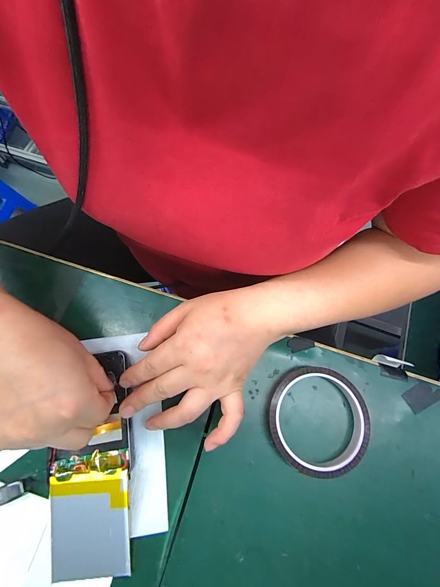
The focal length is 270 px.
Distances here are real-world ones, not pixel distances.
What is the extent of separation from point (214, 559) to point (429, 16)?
0.366m

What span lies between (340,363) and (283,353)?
0.060m

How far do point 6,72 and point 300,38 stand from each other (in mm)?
174

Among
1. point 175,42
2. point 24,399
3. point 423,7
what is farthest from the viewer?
point 24,399

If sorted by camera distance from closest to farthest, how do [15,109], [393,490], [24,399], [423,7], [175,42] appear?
1. [423,7]
2. [175,42]
3. [24,399]
4. [15,109]
5. [393,490]

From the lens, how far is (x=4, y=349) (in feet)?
0.532

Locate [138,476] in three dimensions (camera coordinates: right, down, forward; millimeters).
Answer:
(-73, 163, 240)

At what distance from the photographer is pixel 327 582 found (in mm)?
227

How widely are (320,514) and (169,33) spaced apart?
366mm

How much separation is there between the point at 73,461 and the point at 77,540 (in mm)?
56

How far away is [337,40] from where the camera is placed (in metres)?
0.123

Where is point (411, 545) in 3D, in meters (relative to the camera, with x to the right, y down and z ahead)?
(0.168, 0.221, 0.237)

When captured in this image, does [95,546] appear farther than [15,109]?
Yes

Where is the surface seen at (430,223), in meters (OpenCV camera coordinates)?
(0.164, -0.055, 0.210)

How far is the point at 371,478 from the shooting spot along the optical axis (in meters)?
0.255

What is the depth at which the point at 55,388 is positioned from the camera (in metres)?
0.168

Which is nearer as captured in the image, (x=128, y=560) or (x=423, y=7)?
(x=423, y=7)

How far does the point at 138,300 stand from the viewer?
11.40 inches

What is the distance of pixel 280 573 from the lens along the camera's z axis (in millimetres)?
227

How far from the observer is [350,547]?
236 mm

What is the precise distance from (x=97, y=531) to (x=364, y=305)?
30.2 cm

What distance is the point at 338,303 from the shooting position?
0.257m

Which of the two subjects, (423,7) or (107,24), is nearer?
(423,7)
